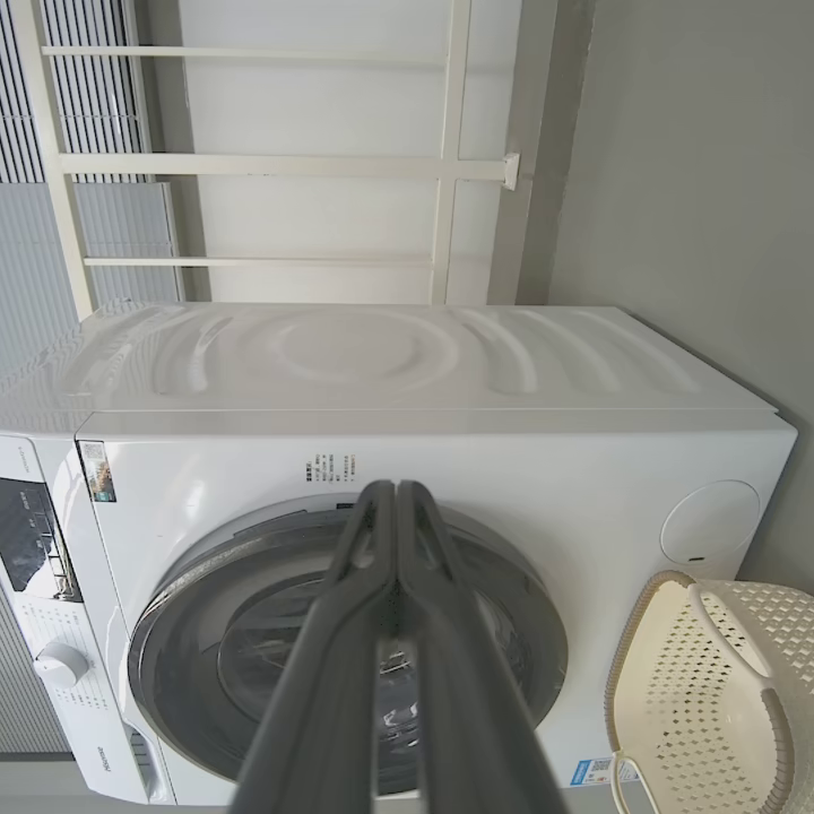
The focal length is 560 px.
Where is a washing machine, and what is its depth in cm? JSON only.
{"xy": [171, 456], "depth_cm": 47.6}
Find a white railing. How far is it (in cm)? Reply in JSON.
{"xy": [448, 167], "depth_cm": 106.3}
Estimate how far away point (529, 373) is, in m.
0.57
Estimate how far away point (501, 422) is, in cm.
49.4
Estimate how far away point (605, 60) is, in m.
0.92
